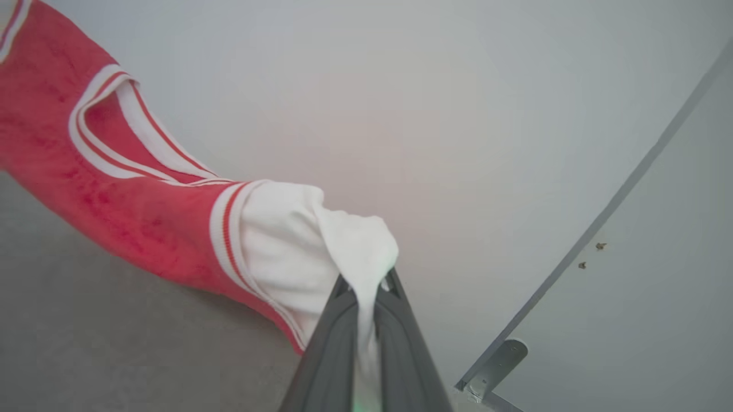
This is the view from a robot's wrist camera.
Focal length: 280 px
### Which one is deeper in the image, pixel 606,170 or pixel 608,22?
pixel 606,170

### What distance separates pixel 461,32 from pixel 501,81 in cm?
6.7

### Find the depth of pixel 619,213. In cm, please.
32.0

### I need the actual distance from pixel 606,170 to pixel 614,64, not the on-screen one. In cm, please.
10.6

